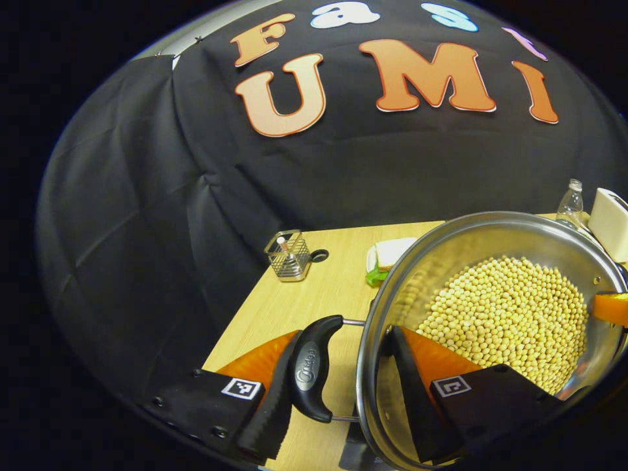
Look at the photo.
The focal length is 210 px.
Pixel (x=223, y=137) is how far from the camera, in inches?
around 23.3 inches

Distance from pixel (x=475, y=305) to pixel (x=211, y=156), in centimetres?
around 81.3 centimetres

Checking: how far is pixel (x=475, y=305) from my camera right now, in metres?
around 0.143 metres

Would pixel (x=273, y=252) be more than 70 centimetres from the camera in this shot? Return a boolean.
false

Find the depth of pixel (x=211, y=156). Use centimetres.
around 62.6 centimetres

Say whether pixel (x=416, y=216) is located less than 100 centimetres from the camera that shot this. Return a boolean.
true

